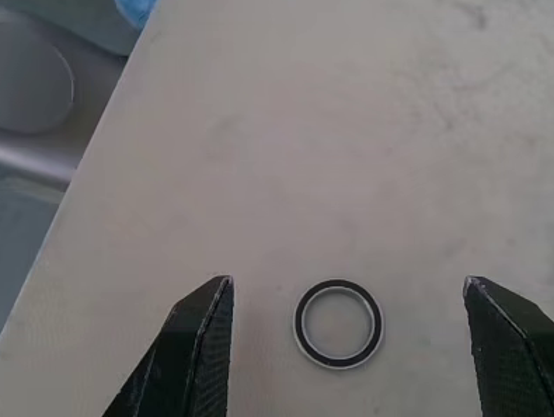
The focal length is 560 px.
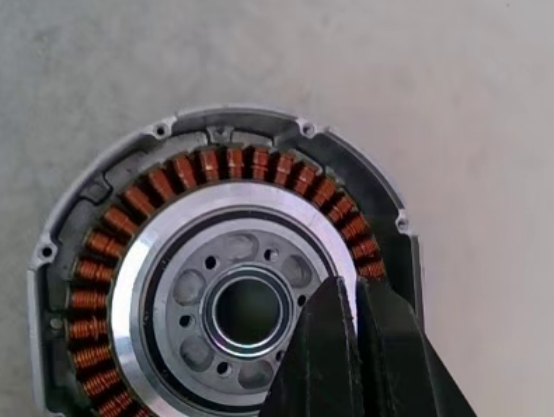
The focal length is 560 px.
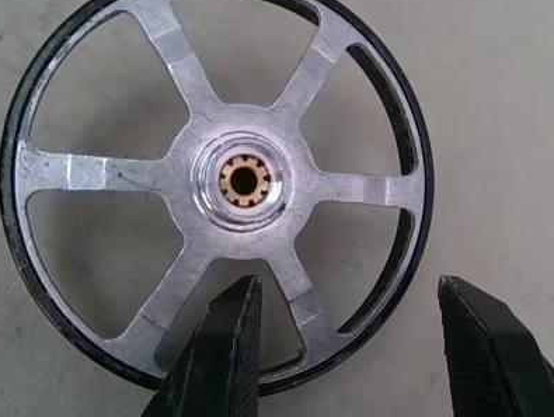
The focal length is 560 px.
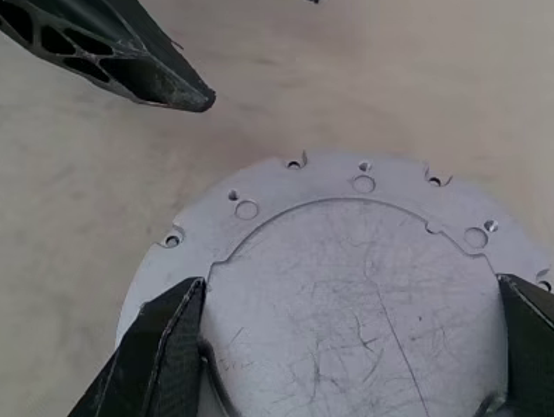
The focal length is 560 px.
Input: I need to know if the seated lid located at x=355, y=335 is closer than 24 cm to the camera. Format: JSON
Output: {"value": true}
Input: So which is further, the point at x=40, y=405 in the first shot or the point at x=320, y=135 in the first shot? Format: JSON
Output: {"value": "point at x=320, y=135 in the first shot"}
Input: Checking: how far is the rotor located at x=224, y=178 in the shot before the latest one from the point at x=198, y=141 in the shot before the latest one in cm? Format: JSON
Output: {"value_cm": 0.8}
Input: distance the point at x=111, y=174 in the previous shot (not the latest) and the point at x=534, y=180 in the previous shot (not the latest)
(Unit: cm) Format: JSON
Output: {"value_cm": 12.4}
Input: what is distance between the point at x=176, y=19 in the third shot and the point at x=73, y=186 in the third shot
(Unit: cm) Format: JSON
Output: {"value_cm": 3.5}
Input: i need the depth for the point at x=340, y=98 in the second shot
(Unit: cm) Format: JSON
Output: {"value_cm": 16.3}
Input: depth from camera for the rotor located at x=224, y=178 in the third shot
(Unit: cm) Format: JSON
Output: {"value_cm": 9.7}
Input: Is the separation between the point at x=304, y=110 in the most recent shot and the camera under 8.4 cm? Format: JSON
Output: {"value": false}
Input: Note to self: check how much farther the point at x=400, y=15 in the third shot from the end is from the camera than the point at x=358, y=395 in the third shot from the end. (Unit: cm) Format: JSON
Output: {"value_cm": 10.8}
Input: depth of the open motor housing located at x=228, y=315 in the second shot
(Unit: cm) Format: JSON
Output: {"value_cm": 11.4}
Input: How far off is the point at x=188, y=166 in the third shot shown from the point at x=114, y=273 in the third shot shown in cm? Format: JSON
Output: {"value_cm": 3.5}
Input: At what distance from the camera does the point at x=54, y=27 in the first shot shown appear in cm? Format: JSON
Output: {"value_cm": 29.9}
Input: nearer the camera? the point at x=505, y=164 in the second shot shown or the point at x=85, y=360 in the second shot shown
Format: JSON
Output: {"value": "point at x=85, y=360 in the second shot shown"}
